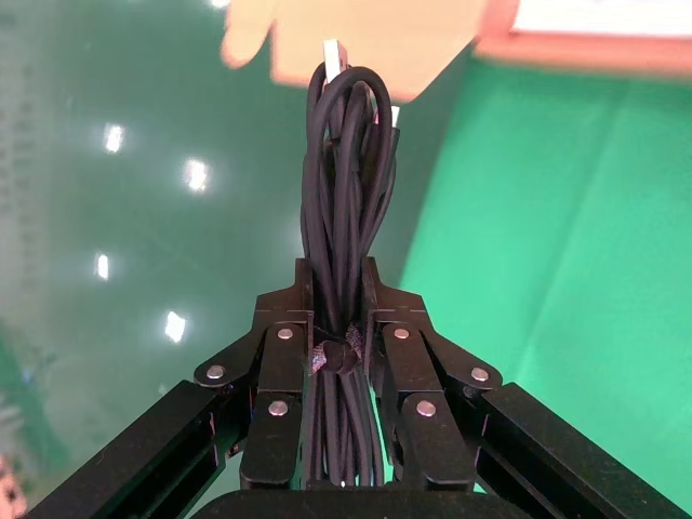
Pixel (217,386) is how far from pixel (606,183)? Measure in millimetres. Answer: Around 308 mm
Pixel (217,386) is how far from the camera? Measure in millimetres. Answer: Around 101 mm
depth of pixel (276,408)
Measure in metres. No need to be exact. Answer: Around 0.09 m
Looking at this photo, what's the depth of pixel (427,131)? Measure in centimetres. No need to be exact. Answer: Around 39 cm
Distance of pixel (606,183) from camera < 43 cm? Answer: Yes
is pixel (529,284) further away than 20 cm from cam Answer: Yes
